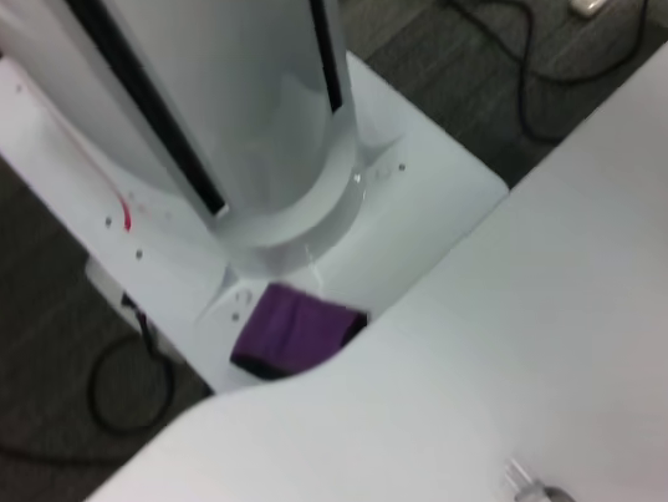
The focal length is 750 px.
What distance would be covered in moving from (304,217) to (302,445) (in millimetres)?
495

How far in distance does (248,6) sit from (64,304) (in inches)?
30.05

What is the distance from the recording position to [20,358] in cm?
111.7

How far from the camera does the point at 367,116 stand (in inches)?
34.67

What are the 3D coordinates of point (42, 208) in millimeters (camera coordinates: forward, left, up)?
(1199, 455, 66)

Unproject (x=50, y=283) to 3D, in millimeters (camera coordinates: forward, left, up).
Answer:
(1153, 426, -49)

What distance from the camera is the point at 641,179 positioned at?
301 millimetres

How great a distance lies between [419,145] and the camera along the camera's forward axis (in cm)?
89.1

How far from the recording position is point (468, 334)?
28.7 centimetres

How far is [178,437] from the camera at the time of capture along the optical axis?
0.938 ft

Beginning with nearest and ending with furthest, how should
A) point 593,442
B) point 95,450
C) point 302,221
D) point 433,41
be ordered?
point 593,442
point 302,221
point 95,450
point 433,41

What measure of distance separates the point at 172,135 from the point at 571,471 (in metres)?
0.401

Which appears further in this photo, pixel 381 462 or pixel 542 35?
pixel 542 35

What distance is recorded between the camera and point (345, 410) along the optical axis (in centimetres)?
28.2

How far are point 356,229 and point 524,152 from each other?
0.393 meters

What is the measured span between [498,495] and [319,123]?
0.486 meters

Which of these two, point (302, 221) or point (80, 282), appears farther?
point (80, 282)

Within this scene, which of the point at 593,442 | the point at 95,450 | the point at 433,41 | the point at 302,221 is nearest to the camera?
the point at 593,442

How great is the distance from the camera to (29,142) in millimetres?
923

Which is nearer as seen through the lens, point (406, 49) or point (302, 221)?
point (302, 221)

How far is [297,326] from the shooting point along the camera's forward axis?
0.812 meters

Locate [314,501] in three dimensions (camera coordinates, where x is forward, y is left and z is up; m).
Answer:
(0.272, 0.007, -0.090)

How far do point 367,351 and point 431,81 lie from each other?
95.8 centimetres
